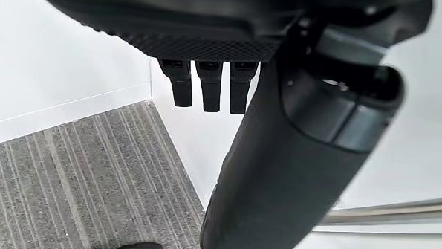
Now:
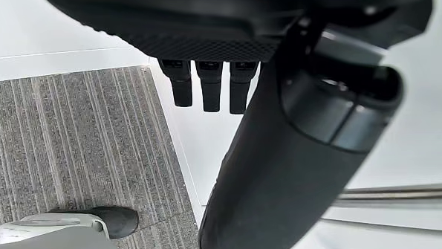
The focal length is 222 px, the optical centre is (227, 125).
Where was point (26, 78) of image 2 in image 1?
[39, 131]
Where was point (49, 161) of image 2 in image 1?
[70, 208]
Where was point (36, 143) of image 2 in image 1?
[56, 192]
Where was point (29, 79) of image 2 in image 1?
[42, 132]
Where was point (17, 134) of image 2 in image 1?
[37, 187]
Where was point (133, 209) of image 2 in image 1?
[157, 243]
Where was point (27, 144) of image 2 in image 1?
[48, 194]
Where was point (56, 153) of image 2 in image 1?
[76, 199]
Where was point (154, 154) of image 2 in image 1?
[169, 184]
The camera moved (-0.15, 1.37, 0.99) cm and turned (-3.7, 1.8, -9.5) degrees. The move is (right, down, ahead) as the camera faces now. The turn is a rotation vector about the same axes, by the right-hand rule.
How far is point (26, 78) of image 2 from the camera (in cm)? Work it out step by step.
Match in image 1: (39, 131)
Lens distortion: small
With the camera's turn undone = (39, 131) rotated by (3.7, -1.8, 9.5) degrees = (29, 84)
Parallax in y = 84 - 78 = 6 px, too small to triangulate
Depth ≈ 54.7 cm
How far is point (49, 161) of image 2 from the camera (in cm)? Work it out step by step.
Match in image 1: (70, 208)
Lens distortion: small
With the camera's turn undone = (70, 208) rotated by (3.7, -1.8, 9.5) degrees = (52, 166)
Parallax in y = 166 - 161 = 5 px, too small to triangulate
Depth ≈ 52.6 cm
